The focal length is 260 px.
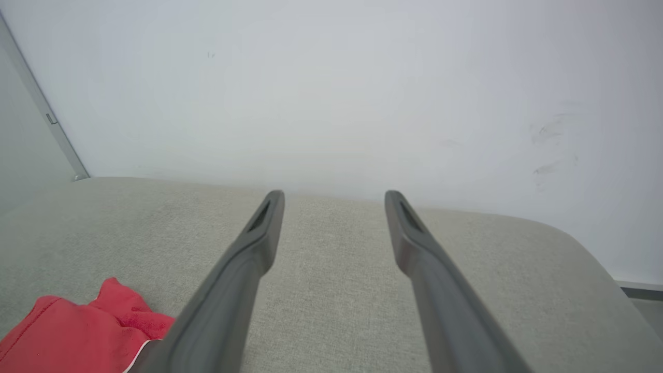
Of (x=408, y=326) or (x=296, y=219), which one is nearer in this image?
(x=408, y=326)

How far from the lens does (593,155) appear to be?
51.0cm

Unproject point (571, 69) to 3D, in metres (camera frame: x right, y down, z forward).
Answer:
(0.444, -0.212, 0.447)

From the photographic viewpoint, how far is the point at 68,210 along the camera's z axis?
1.560 ft

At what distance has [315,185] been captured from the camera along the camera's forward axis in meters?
0.693

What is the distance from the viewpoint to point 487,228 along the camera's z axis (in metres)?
0.409

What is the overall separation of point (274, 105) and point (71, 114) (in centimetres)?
72.7

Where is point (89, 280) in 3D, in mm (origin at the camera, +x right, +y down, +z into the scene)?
(-321, 127, 323)

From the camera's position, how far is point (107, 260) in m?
0.353

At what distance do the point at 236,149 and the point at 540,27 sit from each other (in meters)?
0.707

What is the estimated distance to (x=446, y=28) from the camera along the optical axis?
0.463m

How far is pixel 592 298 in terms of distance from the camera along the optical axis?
294mm

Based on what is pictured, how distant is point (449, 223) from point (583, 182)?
0.388m

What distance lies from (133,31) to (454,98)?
76.3 cm

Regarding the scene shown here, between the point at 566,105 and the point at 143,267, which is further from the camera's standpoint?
the point at 566,105

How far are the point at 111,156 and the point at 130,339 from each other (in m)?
0.851

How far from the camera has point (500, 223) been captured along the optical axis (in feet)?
1.394

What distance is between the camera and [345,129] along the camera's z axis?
1.969ft

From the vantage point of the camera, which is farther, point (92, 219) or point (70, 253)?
point (92, 219)

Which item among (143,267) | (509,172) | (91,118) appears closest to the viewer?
(143,267)

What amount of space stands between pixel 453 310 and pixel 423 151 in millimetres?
566

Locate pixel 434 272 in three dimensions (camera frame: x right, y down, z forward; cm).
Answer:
(2.9, 2.5, 7.1)

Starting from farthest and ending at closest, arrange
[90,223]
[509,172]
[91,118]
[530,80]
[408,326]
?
[91,118] > [509,172] > [530,80] > [90,223] > [408,326]
